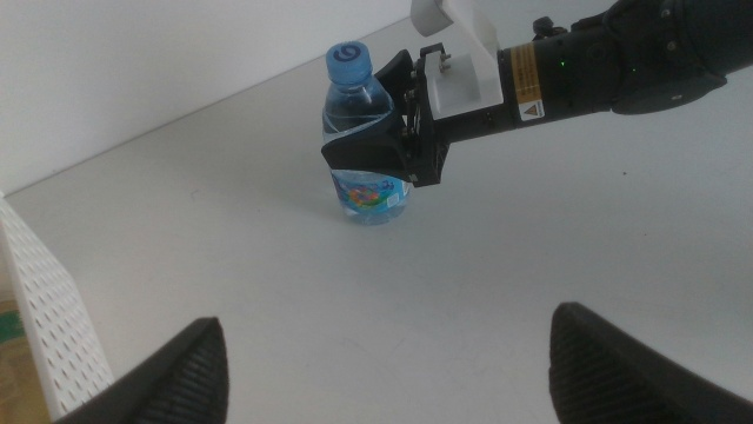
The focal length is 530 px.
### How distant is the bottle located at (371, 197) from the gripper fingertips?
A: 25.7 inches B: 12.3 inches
B: 12.3 inches

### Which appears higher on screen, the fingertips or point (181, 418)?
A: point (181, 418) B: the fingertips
B: the fingertips

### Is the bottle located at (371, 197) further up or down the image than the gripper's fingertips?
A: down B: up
B: up

